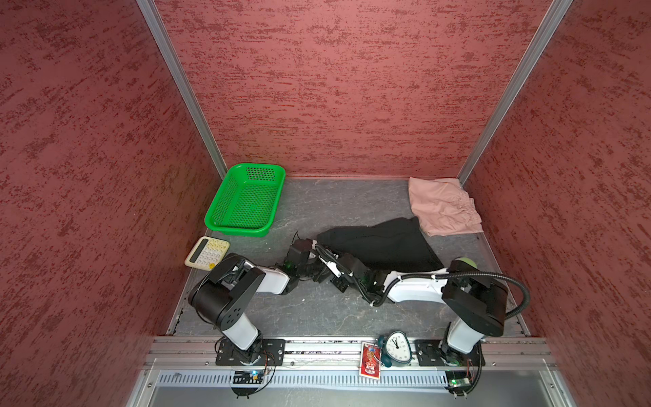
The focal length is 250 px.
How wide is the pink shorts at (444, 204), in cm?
27.1
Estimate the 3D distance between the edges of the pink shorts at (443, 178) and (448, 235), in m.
0.29
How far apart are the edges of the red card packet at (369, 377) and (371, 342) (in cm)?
8.6
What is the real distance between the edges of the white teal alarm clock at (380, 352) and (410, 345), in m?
0.09
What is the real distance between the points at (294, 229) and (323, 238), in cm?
17.0
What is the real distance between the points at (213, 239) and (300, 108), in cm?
62.9
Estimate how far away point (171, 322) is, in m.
0.85
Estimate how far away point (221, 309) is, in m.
0.45
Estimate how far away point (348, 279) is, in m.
0.69
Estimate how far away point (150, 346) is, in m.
0.76
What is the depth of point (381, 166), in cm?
121.2
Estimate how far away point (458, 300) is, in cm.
45.4
